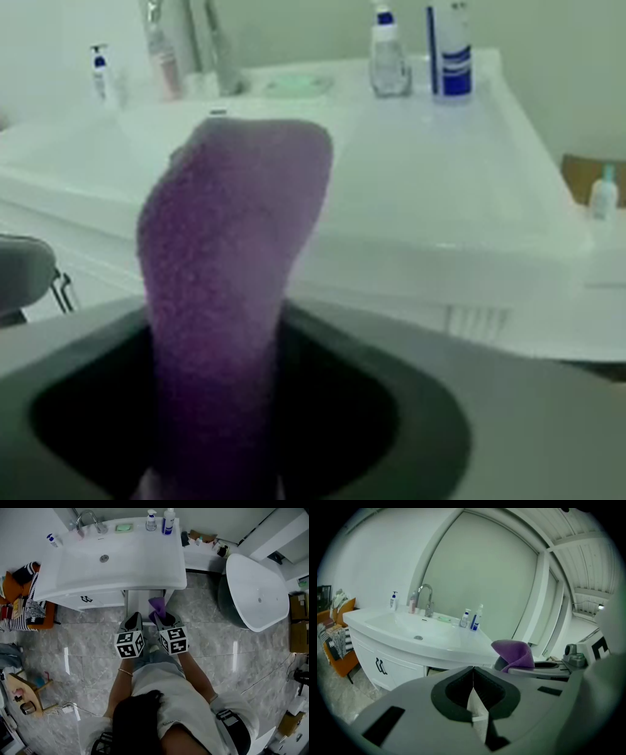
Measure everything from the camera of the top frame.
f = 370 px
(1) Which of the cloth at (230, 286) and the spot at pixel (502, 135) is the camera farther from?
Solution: spot at pixel (502, 135)
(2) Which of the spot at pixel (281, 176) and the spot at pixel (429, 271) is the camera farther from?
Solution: spot at pixel (429, 271)
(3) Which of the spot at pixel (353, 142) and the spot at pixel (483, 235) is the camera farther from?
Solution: spot at pixel (353, 142)
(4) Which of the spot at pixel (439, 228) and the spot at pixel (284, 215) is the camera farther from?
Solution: spot at pixel (439, 228)
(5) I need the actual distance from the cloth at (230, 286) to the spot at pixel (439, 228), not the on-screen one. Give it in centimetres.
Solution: 20.3
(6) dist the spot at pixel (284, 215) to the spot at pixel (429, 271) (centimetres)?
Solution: 18.0
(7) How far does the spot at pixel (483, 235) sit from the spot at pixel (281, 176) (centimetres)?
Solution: 19.1
